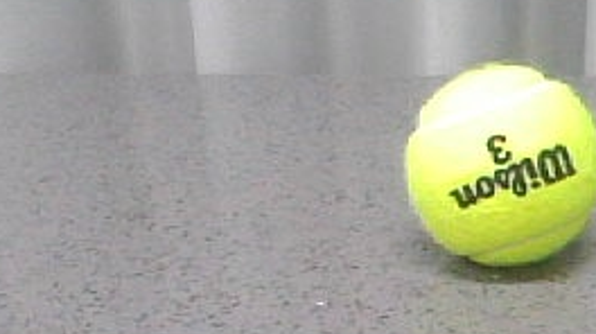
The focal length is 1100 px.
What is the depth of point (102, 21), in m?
0.645
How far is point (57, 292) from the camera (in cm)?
36.9
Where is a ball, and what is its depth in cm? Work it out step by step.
Position in the image: (506, 165)
Endpoints: (506, 64), (506, 265)
Span in pixels = 265 - 64 = 201 px
Real span ~ 6.6 cm
Distance = focal length * real span / span in pixels = 1100 * 6.6 / 201 = 36.1 cm
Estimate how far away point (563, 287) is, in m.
0.365
